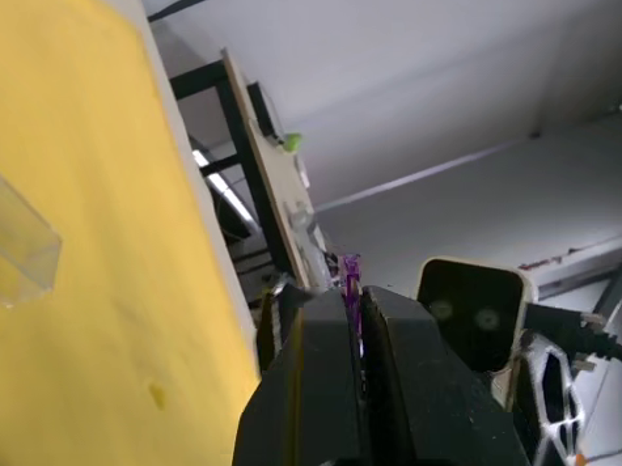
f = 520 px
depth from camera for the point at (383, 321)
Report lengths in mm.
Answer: 79 millimetres
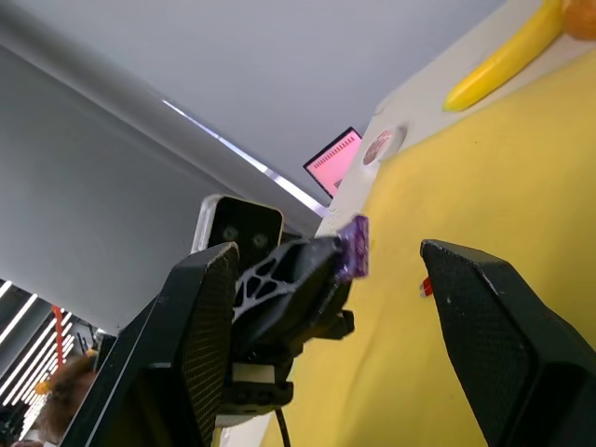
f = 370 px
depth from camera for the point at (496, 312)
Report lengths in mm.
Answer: 66 millimetres
